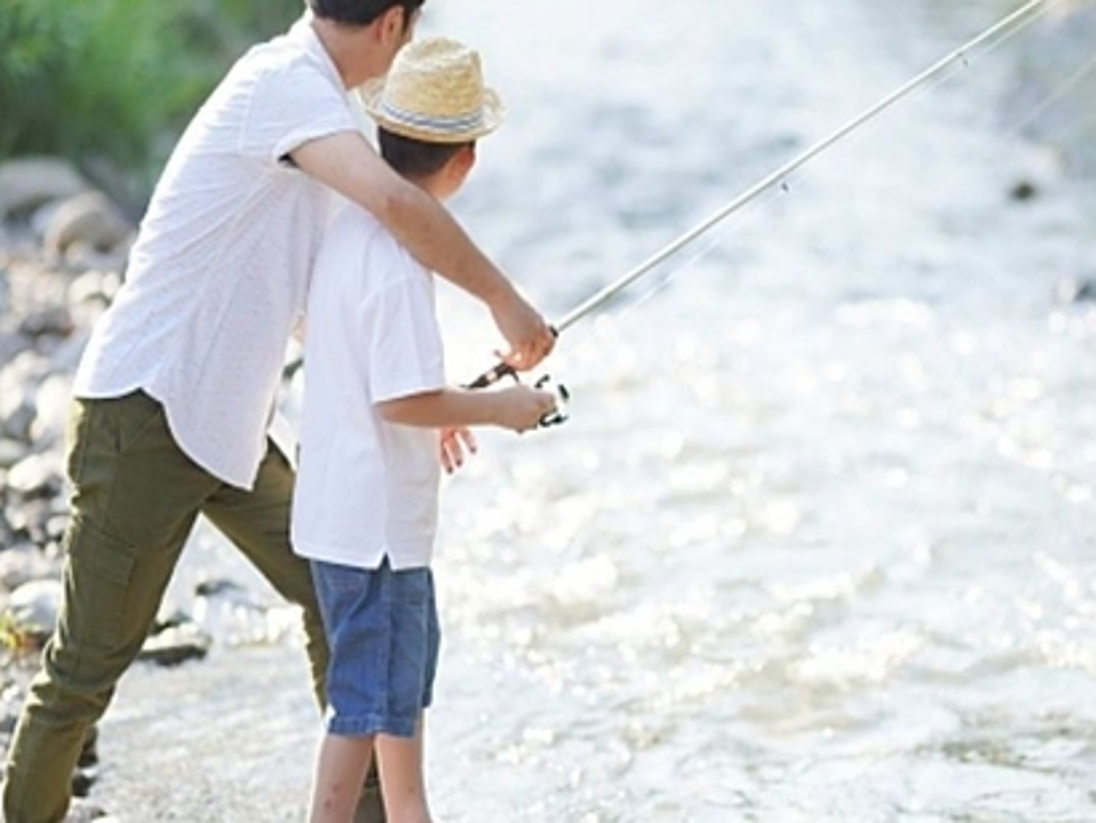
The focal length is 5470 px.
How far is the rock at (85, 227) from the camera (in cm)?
1809.4
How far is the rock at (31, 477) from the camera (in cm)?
1269.5
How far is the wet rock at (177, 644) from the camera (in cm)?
1096.9
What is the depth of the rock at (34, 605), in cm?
1096.9
